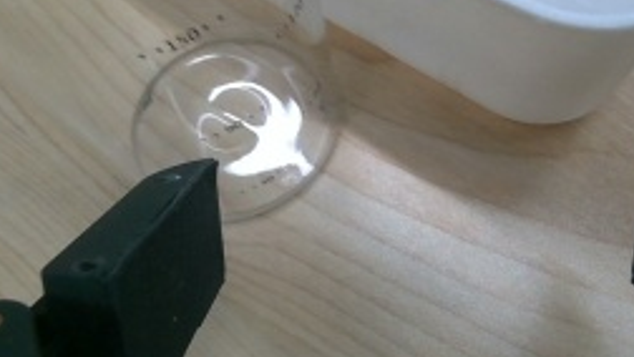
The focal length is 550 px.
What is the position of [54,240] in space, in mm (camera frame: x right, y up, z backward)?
(-64, -15, -144)

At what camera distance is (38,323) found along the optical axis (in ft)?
0.216

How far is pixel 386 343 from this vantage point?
0.121 metres

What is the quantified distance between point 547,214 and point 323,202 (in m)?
0.054

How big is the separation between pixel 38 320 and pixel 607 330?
0.352 ft

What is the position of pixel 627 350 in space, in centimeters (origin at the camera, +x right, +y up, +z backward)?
(6.7, -3.7, -11.2)

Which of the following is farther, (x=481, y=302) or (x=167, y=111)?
(x=167, y=111)

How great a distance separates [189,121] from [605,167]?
109mm

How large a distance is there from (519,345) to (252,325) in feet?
0.194

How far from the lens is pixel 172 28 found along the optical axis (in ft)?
0.545

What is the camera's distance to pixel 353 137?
0.143m

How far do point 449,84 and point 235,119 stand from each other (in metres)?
0.058

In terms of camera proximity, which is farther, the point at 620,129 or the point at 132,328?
the point at 620,129

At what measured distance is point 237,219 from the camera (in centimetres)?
13.9

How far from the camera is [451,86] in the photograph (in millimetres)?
131

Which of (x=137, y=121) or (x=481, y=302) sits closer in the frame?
(x=481, y=302)

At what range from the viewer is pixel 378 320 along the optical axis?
0.123 m

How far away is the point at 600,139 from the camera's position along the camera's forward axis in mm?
131

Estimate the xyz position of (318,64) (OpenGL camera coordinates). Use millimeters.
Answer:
(1, 32, -154)

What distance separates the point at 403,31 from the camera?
0.403 ft

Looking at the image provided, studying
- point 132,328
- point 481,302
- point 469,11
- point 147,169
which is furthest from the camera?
point 147,169

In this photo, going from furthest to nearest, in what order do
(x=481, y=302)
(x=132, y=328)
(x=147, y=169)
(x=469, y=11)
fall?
1. (x=147, y=169)
2. (x=481, y=302)
3. (x=469, y=11)
4. (x=132, y=328)

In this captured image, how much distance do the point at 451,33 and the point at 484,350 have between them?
6.8 cm
